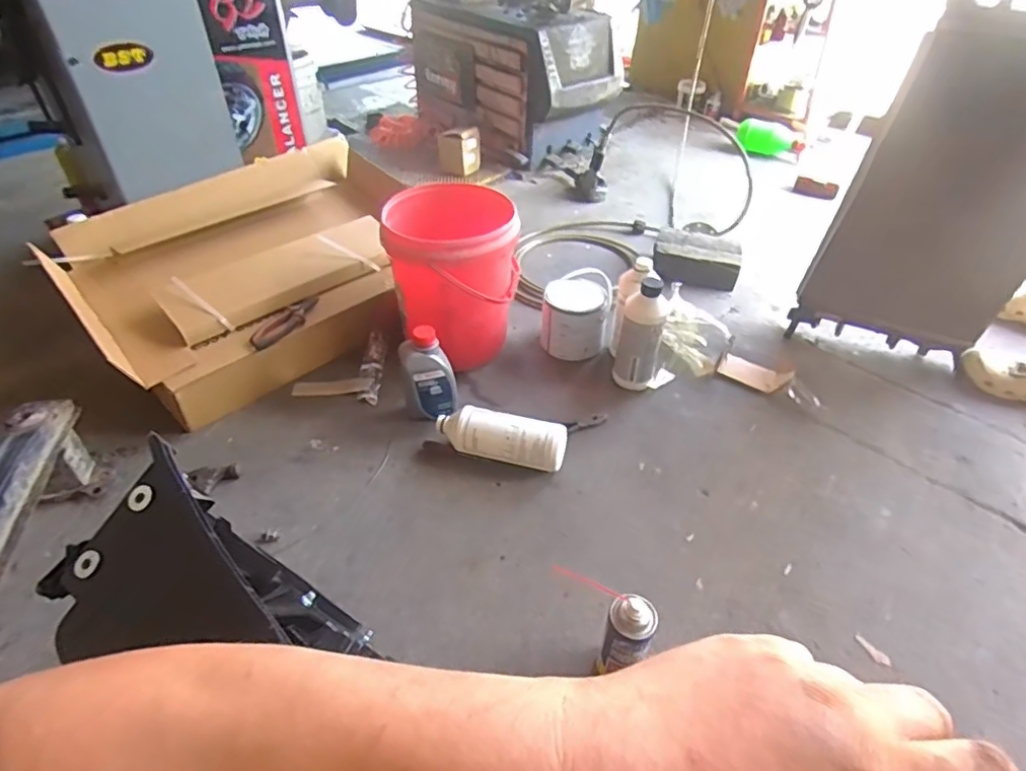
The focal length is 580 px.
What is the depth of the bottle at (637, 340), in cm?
120.1
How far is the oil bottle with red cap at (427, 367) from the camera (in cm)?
110.8
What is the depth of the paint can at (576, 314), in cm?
132.3
